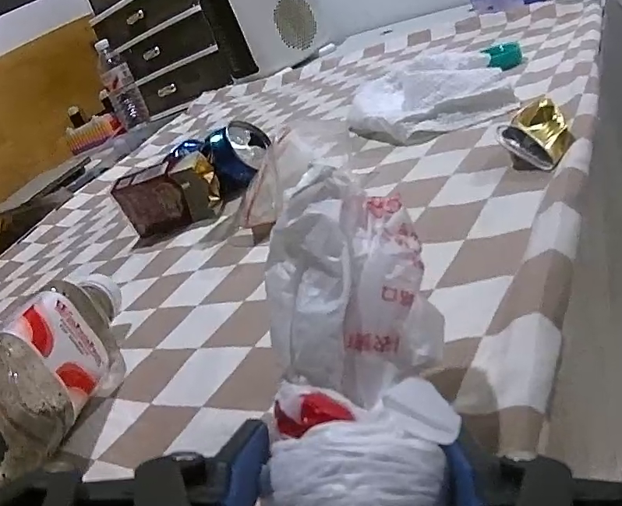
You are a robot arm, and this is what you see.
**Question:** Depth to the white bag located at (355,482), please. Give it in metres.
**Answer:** 0.11 m

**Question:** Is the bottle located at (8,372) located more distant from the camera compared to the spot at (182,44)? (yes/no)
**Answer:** No

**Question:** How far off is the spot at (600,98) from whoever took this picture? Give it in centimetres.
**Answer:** 38 cm

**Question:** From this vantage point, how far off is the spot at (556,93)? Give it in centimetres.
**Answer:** 41 cm

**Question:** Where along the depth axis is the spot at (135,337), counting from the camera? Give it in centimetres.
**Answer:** 36 cm

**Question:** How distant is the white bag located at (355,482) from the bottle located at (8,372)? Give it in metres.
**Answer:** 0.21 m

